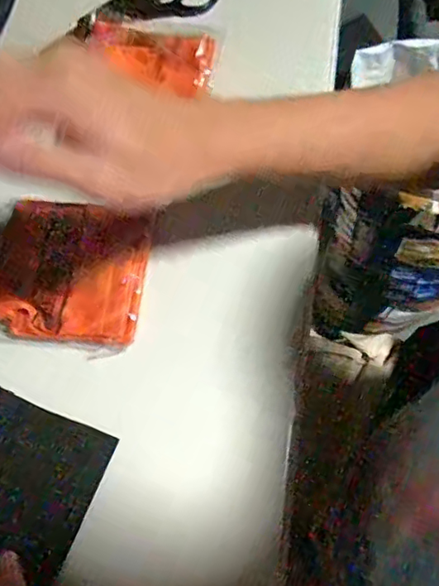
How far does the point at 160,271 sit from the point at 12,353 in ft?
0.438

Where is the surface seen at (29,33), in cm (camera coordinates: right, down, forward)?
(-21.0, -28.5, 62.8)

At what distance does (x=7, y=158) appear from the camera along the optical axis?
27.0 cm

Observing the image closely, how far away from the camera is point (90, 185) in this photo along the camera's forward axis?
0.923 ft

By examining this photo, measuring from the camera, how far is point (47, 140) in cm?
27.1

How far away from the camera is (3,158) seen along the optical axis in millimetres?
270

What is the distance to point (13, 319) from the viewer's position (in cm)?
42.1

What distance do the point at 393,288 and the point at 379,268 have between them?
7.0cm

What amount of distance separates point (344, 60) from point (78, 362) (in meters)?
0.715

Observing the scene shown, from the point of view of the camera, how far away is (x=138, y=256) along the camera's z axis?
0.438 meters

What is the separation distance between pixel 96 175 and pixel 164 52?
0.272 meters

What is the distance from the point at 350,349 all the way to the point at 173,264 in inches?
10.38

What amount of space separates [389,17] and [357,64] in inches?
4.46

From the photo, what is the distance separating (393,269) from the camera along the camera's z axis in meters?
0.915

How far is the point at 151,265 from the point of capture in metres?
0.439

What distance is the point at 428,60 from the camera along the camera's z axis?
2.858 feet

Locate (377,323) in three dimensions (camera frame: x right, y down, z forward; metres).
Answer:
(0.316, 0.063, 1.061)

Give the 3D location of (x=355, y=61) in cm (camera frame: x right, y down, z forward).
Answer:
(21.1, -35.5, 85.6)
